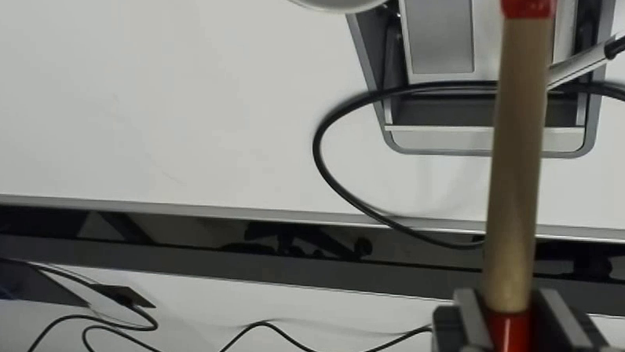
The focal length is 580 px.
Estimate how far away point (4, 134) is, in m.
0.578
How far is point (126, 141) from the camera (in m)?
0.548
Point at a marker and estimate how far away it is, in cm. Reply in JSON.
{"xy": [519, 159], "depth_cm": 14.9}
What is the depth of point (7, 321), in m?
1.241
